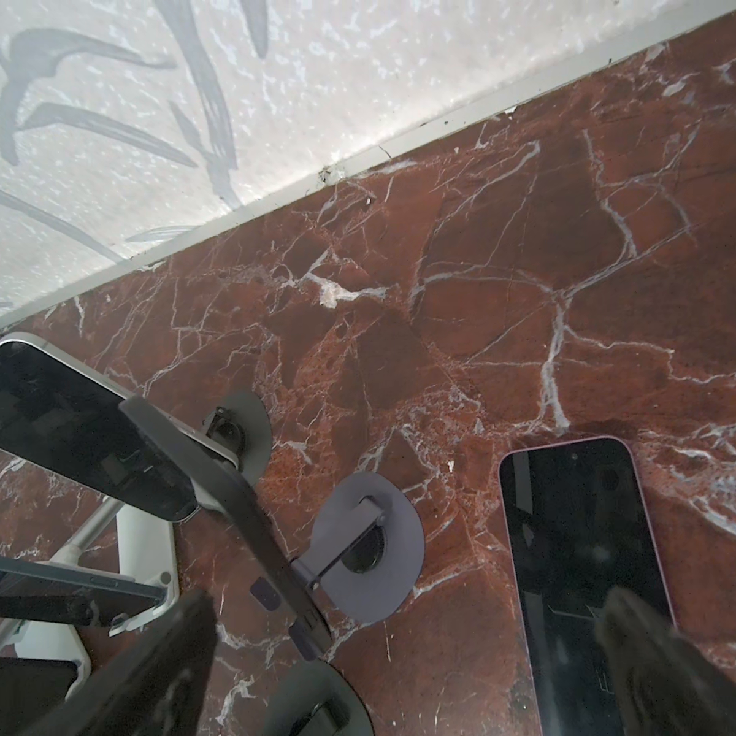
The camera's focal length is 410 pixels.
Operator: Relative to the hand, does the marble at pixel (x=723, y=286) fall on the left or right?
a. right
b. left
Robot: a.
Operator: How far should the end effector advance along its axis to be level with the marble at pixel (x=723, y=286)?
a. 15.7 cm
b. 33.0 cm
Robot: a.
